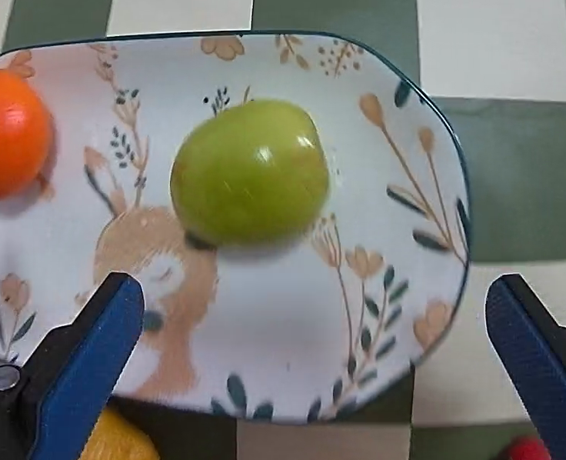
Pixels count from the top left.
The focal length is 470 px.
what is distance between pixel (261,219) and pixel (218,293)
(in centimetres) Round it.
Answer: 6 centimetres
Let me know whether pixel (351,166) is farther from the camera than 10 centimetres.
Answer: yes
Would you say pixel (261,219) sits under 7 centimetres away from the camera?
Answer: no
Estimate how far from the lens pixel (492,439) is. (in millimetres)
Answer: 197 millimetres
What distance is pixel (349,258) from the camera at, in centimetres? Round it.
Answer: 20 centimetres
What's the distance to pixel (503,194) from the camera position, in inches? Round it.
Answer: 8 inches
